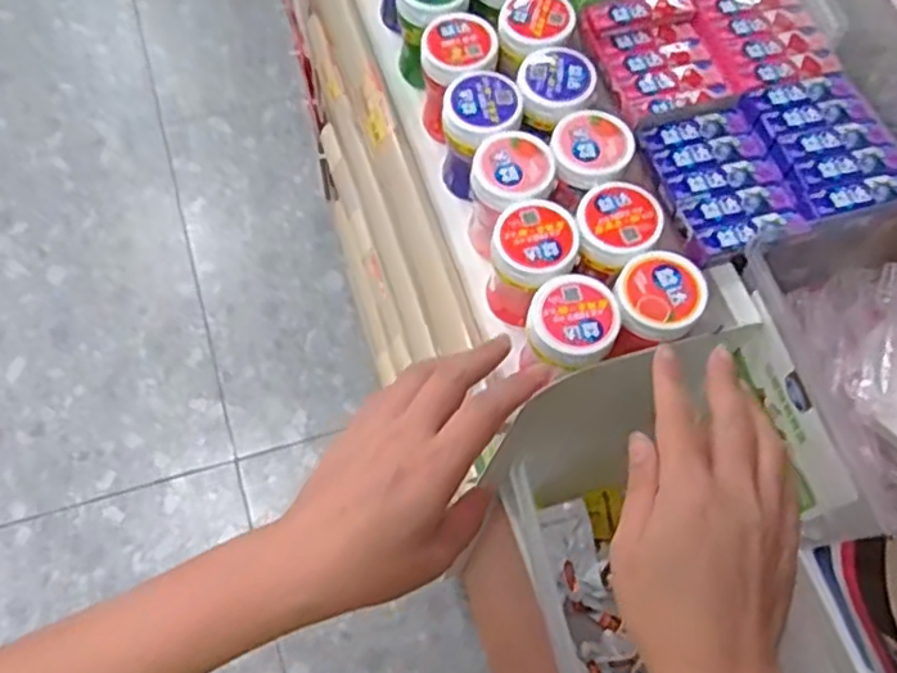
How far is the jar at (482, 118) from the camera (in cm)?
54.5
